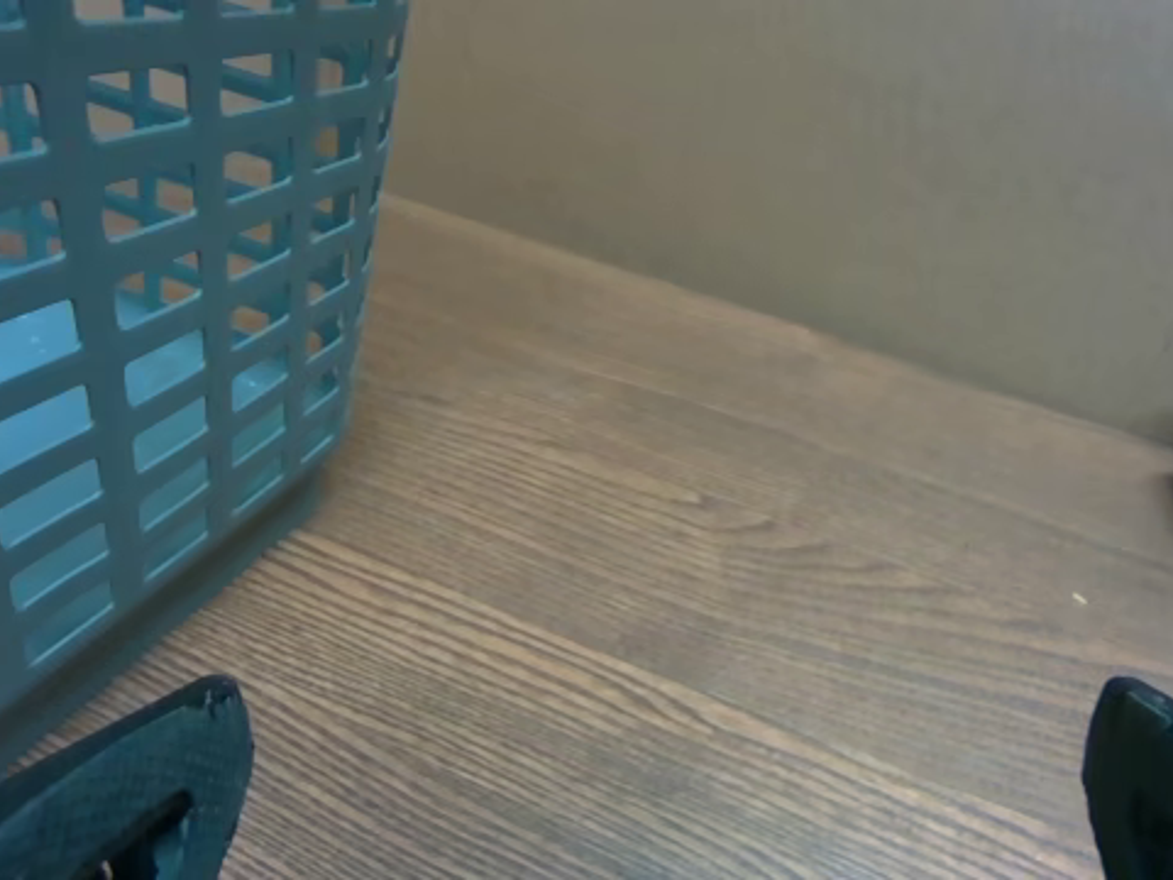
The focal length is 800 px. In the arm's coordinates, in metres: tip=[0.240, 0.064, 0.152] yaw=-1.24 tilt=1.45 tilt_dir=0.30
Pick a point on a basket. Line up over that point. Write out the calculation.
Basket: pixel (128, 145)
Where the gripper would land: below the image
Error right in the image ≈ -0.121 m
Error up in the image ≈ 0.118 m
Image right, in the arm's axes = (cos(yaw), sin(yaw)) = (cos(-1.24), sin(-1.24)) = (0.325, -0.946)
Image up, in the arm's axes = (-sin(yaw), cos(yaw)) = (0.946, 0.325)
Move = error right · image right + error up · image up = -0.121 · (0.325, -0.946) + 0.118 · (0.946, 0.325) = (0.072, 0.153) m
Target = tip + move = (0.240, 0.064) + (0.072, 0.153) = (0.312, 0.217) m
Length of the move = √(0.072² + 0.153²) = 0.169 m
Lined up before moving (within 0.02 m)? 0.169 ≥ 0.02, so no
